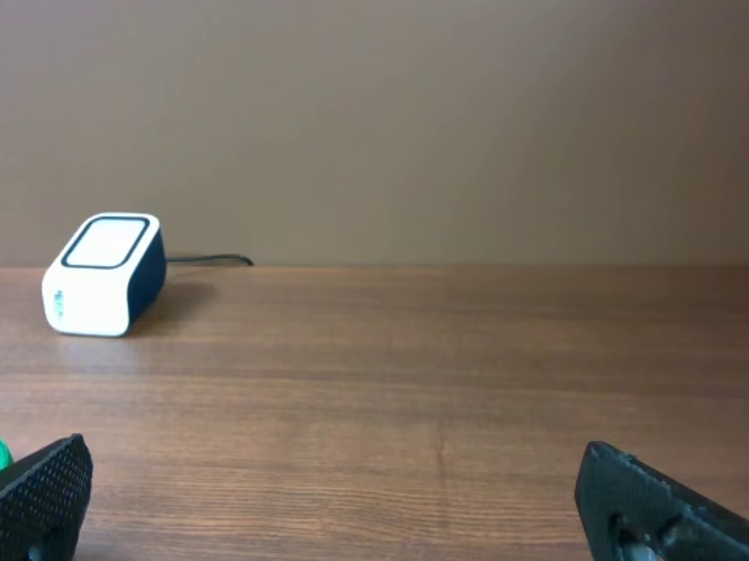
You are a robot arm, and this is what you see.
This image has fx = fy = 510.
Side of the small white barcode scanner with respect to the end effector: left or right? left
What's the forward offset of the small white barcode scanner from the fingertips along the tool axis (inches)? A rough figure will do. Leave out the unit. 14
